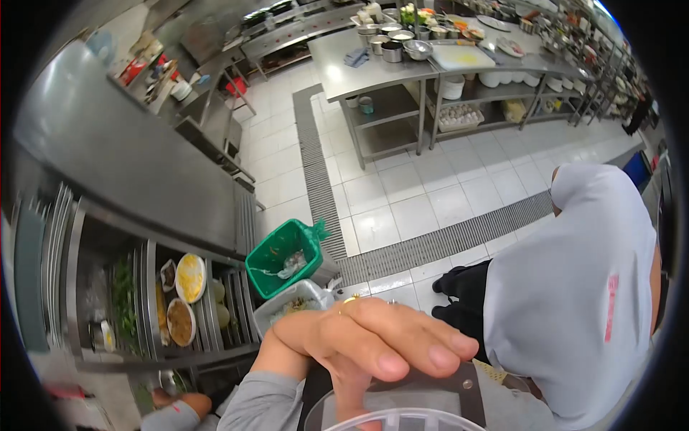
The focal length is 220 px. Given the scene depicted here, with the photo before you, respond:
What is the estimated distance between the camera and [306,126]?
209.0cm

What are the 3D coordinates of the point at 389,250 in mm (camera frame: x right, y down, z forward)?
(352, 207, 1524)

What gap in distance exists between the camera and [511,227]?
133.5cm

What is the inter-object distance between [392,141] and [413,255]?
93.6 cm

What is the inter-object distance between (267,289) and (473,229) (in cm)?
147.5

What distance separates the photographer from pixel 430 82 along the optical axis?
1.234 m

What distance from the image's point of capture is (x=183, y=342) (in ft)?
2.259

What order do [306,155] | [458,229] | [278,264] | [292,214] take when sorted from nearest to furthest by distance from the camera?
[278,264], [458,229], [292,214], [306,155]

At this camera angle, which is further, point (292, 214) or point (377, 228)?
point (292, 214)

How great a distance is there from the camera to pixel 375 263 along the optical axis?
5.027 ft

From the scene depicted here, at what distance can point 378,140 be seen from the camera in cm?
172.3

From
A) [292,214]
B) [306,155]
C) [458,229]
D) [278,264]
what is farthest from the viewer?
[306,155]

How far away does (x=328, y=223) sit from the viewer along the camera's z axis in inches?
67.72

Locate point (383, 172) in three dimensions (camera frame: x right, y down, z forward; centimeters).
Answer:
(35.2, -39.4, 171.2)

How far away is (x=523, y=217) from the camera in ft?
4.402

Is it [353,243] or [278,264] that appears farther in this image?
[353,243]

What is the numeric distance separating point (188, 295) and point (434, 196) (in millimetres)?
1673

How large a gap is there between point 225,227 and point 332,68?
2.303m

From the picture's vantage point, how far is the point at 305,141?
6.649 feet

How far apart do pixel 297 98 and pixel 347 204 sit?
4.917 ft

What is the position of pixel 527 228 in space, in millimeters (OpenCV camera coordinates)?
(1496, 52, 1286)

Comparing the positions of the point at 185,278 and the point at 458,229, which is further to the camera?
the point at 458,229

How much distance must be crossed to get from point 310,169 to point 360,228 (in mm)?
711
